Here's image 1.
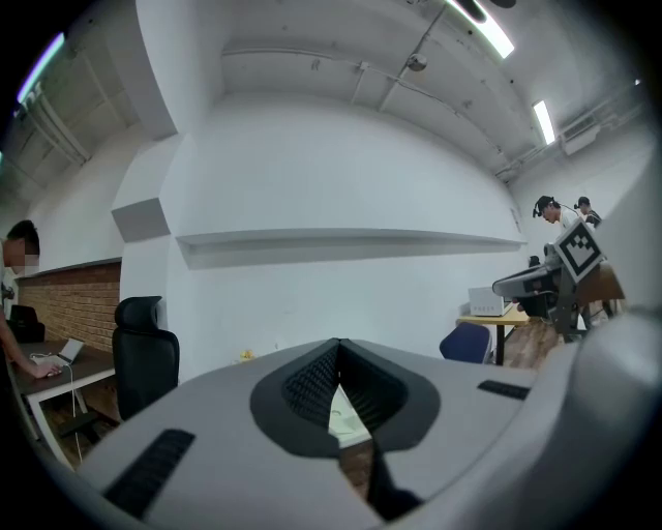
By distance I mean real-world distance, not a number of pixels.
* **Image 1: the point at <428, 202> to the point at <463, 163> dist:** 143.8 cm
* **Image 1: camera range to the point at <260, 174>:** 79.8 cm
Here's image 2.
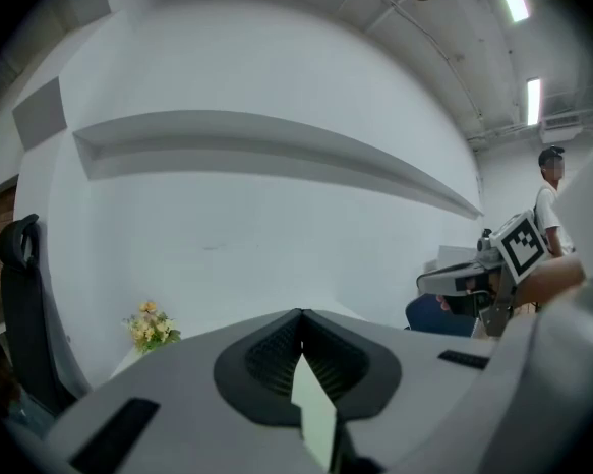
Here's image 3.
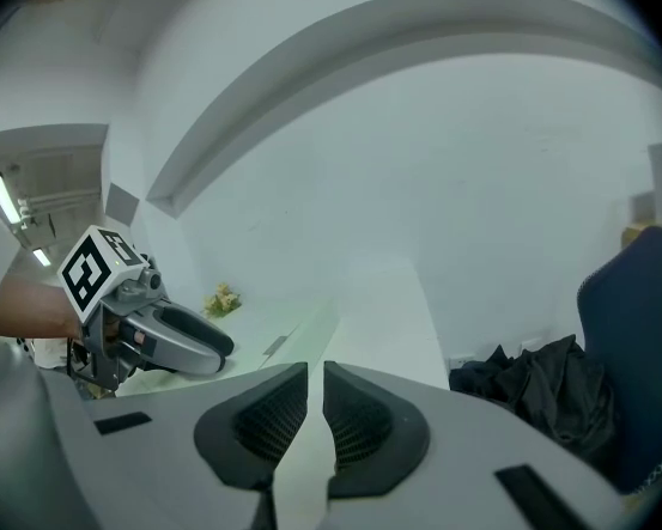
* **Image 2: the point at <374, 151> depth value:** 62.3 cm
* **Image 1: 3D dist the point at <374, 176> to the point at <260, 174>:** 76.3 cm
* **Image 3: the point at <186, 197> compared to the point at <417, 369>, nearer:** the point at <417, 369>
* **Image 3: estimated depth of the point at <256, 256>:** 70.0 cm
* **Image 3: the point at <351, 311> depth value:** 36.0 cm
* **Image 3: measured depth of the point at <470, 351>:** 51.6 cm
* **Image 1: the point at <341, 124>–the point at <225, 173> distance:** 102.3 cm
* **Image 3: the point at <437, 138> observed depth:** 40.3 cm
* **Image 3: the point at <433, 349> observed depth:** 18.9 cm
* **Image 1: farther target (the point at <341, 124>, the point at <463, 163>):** the point at <463, 163>
